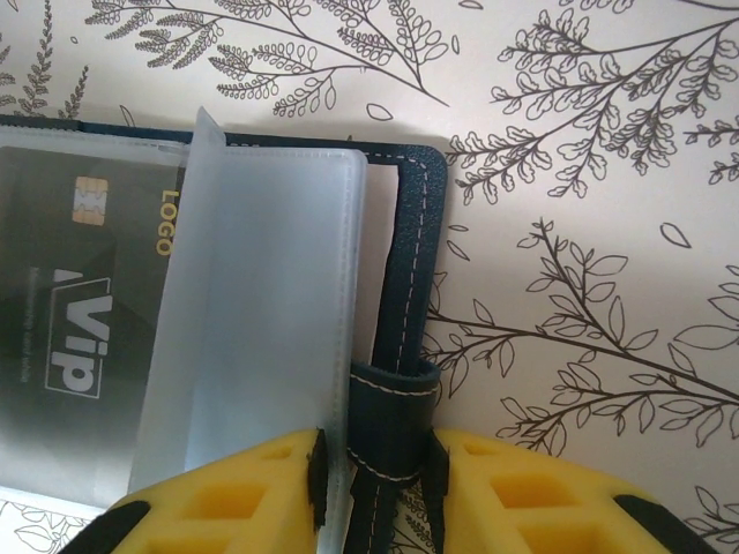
Q: Vertically, in the gripper's view, how far is the black VIP card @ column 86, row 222 from the jaws' center line? A rough figure will do. Don't use digits.
A: Up: four centimetres
Q: Give the lateral move that would center the gripper on the black VIP card. A rough figure will do. Don't use digits.
A: Left: seven centimetres
Q: Find the distance between the black VIP card and the camera. A rough figure will do. Don't use digits.
A: Eleven centimetres
